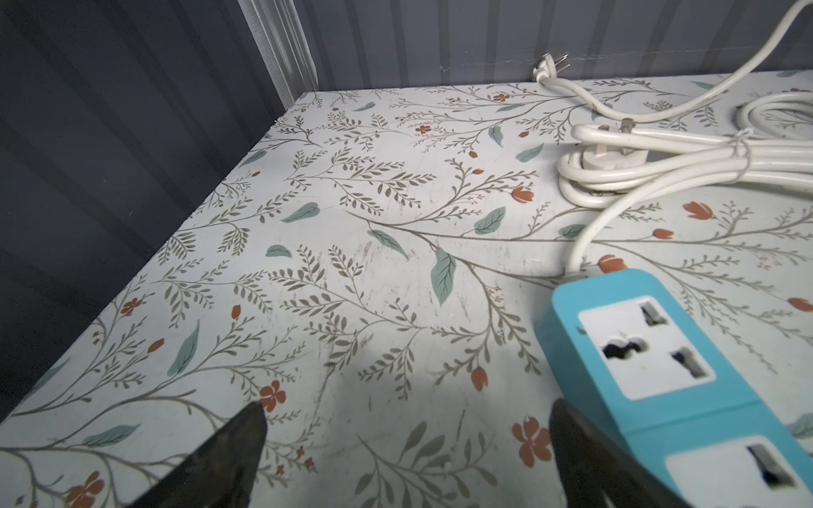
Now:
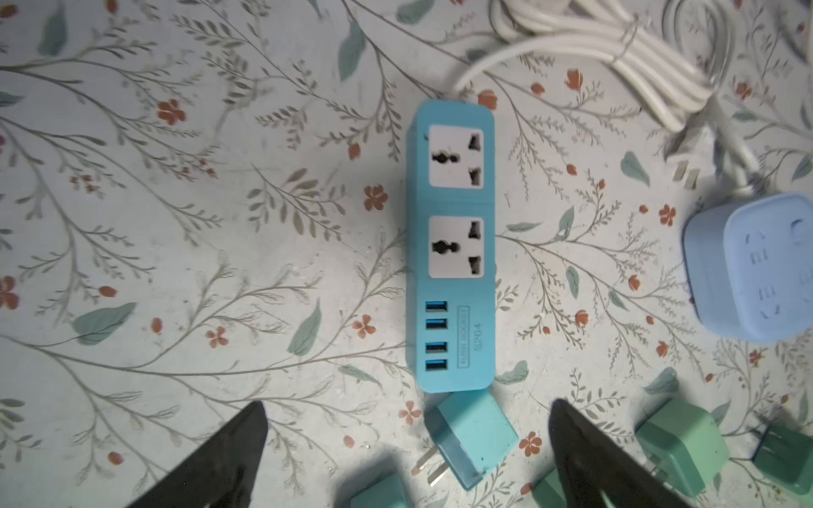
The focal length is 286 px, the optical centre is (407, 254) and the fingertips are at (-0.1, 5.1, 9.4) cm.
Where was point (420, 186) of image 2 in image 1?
[613, 404]
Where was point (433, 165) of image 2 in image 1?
[613, 365]
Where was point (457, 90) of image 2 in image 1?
[575, 268]
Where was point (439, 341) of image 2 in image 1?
out of view
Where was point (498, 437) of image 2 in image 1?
out of view
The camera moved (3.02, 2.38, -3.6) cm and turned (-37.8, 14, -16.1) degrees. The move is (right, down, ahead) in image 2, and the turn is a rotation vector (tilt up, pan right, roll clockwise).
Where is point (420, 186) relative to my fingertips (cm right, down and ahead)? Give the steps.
In image 1: (613, 404)
Lens distortion: small
Corrected for the turn = (613, 404) rotated by (37.8, -14, 16.1) degrees = (488, 230)
Shift in x = 488 − 420 = 68 px
Pixels from centre = 488 − 407 = 81 px
Depth = (focal length × move right − pixels from centre × move ahead) / shift = (286 × 3.02 − 81 × (-3.6)) / 68 = (863.72 − (-291.6)) / 68 = 1155.32 / 68 = 17.0 cm
Right of the camera ≈ 0.8 cm
Down from the camera ≈ -3.8 cm
From the fingertips = (right, down, depth) − fingertips = (0.8, -3.8, 17.0) − (-0.1, 5.1, 9.4) = (0.9, -8.9, 7.6) cm
Between the fingers? no
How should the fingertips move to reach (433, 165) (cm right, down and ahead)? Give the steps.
In image 1: (613, 365)
Lens distortion: small
Corrected for the turn = (613, 365) rotated by (37.8, -14, 16.1) degrees = (504, 204)
Shift in x = 504 − 433 = 71 px
Pixels from centre = 504 − 407 = 97 px
Depth = (focal length × move right − pixels from centre × move ahead) / shift = (286 × 3.02 − 97 × (-3.6)) / 71 = (863.72 − (-349.2)) / 71 = 1212.92 / 71 = 17.1 cm
Right of the camera ≈ 1.6 cm
Down from the camera ≈ -4.9 cm
From the fingertips = (right, down, depth) − fingertips = (1.6, -4.9, 17.1) − (-0.1, 5.1, 9.4) = (1.7, -10.0, 7.7) cm
Between the fingers? no
